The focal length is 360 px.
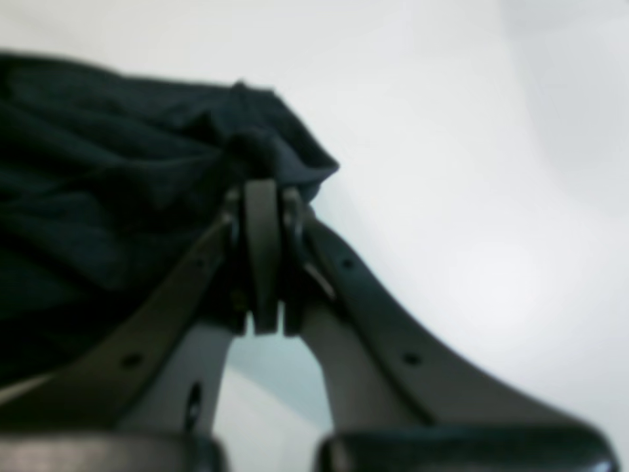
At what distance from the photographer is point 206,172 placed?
0.18m

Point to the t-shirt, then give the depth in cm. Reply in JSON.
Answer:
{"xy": [52, 197], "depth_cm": 16.4}

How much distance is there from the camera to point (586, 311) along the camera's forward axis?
0.699 ft

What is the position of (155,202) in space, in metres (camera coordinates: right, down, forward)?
(-0.078, -0.017, 0.170)

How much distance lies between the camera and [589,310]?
21.4 cm

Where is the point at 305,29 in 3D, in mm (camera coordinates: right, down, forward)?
(-8, -158, 276)

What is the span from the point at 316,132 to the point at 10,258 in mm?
185

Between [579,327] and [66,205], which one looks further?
[579,327]

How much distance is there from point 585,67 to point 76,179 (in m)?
0.36

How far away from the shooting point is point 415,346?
0.204ft

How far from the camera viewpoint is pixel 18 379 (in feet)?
0.47

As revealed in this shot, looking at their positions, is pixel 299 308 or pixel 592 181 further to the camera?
pixel 592 181

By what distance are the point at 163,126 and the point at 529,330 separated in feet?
0.74

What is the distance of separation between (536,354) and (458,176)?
4.30 inches

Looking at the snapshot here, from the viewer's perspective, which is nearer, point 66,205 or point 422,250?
point 66,205

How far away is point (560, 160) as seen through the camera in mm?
253

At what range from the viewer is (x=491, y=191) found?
0.24 m

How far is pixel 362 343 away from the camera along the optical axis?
0.208 feet
